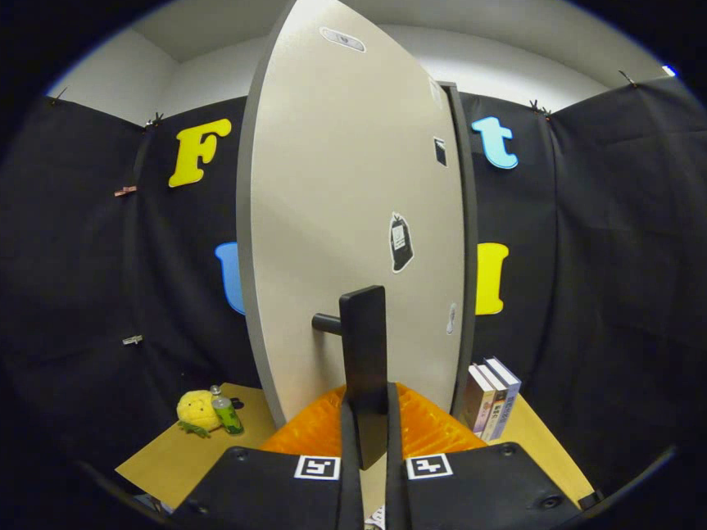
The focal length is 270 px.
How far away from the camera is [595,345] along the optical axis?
0.634 meters

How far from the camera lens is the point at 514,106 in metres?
0.854

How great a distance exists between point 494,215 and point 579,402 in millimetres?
943

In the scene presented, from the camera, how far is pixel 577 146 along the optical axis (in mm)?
707

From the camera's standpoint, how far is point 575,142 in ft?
2.341

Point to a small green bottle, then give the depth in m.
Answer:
(226, 414), 0.545 m

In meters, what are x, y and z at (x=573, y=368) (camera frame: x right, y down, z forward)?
(0.861, 0.465, 0.716)

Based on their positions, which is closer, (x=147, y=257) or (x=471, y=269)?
(x=471, y=269)

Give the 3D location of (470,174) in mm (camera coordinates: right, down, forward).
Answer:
(183, -167, 376)

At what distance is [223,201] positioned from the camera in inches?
32.91

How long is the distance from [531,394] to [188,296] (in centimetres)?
152.0

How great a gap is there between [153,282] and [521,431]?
1364 mm

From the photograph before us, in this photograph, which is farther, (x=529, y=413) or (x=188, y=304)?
(x=188, y=304)

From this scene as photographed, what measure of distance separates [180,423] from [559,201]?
5.418ft

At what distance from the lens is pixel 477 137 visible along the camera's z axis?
0.859 meters

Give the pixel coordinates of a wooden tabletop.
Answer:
[179, 459]

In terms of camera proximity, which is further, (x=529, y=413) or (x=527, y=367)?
(x=527, y=367)

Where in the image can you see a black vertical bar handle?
(363,337)

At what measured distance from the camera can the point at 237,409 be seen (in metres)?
0.693

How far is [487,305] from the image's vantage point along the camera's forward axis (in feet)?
2.932
